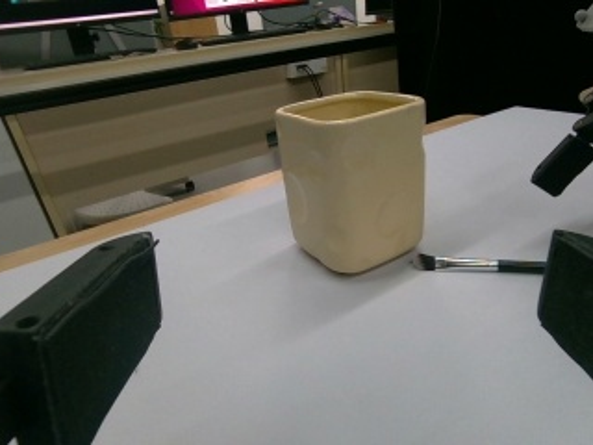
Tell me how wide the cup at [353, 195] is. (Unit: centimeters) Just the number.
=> 9.6
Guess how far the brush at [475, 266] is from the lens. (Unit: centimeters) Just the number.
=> 27.5
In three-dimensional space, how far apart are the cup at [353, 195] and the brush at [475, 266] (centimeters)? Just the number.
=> 10.2
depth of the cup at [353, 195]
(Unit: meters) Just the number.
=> 0.248
